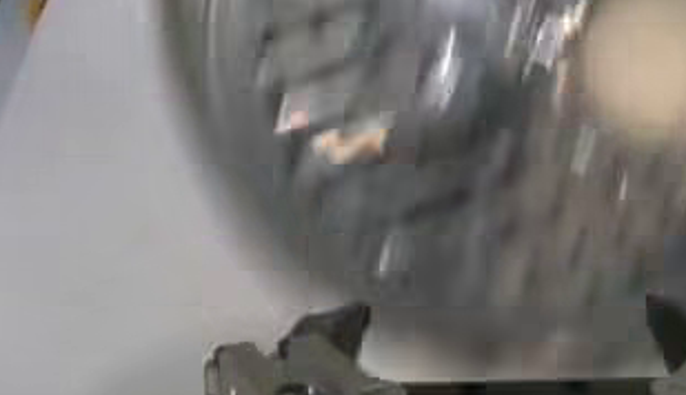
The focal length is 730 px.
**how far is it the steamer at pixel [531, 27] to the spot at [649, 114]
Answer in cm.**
Best guess: 6.8 cm.

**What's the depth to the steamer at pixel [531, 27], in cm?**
Maybe 32.8 cm.

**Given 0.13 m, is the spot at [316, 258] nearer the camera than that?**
no

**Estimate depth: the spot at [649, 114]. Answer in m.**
Depth: 0.302 m.

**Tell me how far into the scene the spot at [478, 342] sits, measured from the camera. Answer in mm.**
Around 332 mm.

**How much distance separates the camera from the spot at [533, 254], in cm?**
The depth is 33.4 cm.

